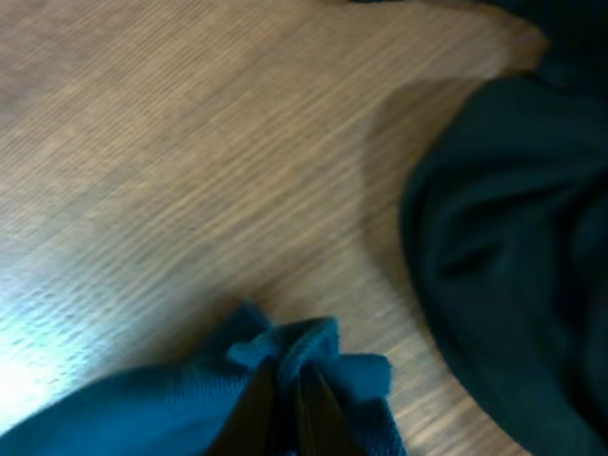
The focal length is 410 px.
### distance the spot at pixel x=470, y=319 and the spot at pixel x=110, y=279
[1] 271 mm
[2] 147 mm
[2] 147 mm

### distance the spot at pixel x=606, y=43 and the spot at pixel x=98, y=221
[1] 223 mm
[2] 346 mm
[1] 223 mm

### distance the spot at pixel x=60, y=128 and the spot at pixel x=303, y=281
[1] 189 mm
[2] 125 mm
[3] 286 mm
[2] 125 mm

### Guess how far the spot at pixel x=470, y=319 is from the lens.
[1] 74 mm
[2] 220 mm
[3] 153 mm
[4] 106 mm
[3] 153 mm

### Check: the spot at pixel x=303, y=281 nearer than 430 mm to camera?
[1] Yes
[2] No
[1] Yes

